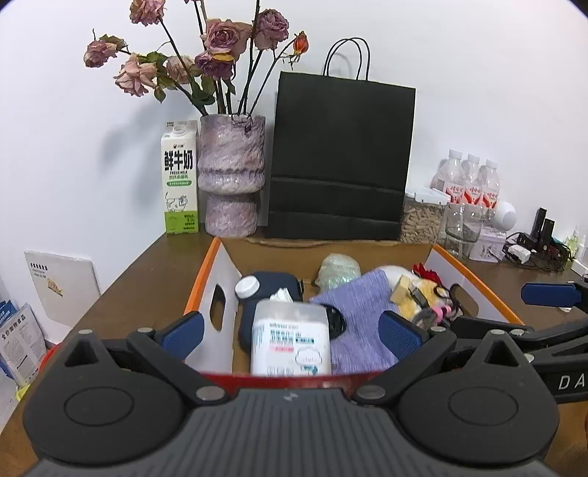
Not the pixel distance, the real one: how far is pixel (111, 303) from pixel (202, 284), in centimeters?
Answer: roughly 17.6 centimeters
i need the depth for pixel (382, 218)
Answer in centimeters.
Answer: roughly 51.0 centimeters
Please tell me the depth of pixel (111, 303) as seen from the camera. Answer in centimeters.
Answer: roughly 31.4 centimeters
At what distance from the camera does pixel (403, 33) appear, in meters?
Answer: roughly 0.445 meters
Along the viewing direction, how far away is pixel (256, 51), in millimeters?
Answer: roughly 366 millimeters
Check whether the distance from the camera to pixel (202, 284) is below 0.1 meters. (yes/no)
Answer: no
